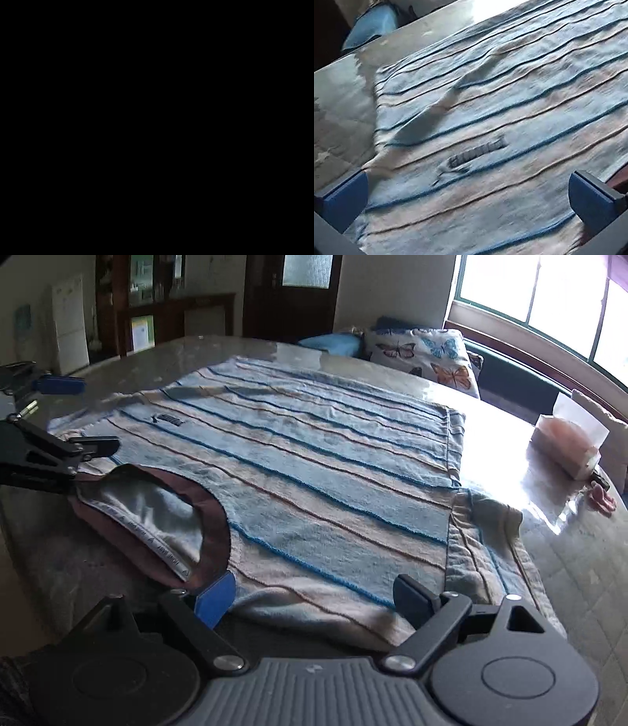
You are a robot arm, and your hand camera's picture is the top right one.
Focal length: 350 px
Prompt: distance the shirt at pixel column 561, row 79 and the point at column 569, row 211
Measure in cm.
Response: 14.3 centimeters.

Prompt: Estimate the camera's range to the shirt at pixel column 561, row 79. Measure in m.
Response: 0.295 meters.

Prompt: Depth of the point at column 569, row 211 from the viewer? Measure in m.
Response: 0.186 meters.

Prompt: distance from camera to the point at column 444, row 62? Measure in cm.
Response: 42.2 centimeters.

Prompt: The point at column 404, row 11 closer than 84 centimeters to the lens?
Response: No.

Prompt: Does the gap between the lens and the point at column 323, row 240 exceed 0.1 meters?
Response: No.

